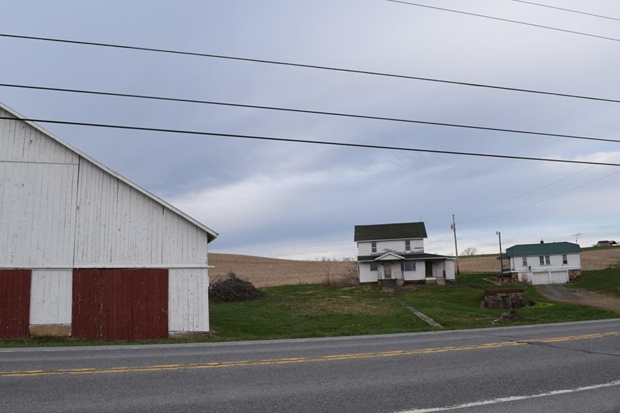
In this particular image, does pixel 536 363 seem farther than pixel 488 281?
No

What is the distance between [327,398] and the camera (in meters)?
7.39

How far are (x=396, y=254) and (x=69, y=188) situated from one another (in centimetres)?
4067

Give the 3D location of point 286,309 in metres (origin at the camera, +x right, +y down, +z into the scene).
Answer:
(-1.60, 6.91, 33.50)

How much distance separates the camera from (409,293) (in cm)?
4682

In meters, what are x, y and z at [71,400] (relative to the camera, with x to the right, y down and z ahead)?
(-3.51, 2.86, 7.30)

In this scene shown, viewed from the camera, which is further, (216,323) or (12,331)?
(216,323)

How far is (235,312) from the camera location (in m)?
31.9

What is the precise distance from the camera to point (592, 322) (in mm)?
19362

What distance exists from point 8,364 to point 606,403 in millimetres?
11016

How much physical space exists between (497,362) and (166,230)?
48.2 ft

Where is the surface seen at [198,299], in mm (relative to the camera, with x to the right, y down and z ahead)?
(-4681, 3873, 20785)

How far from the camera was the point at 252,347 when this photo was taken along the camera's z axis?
13127 millimetres

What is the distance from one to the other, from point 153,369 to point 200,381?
1.57 m

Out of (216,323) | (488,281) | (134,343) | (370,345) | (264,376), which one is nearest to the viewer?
(264,376)

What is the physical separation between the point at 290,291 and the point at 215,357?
40235 millimetres

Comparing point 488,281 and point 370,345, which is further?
point 488,281

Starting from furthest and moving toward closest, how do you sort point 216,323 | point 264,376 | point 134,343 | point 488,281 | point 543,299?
1. point 488,281
2. point 543,299
3. point 216,323
4. point 134,343
5. point 264,376

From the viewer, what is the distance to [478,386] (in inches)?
320

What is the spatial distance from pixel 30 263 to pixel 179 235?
18.8 ft

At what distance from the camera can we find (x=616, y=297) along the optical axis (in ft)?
133

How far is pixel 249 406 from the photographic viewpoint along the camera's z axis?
6966 mm

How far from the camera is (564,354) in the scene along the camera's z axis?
35.9ft
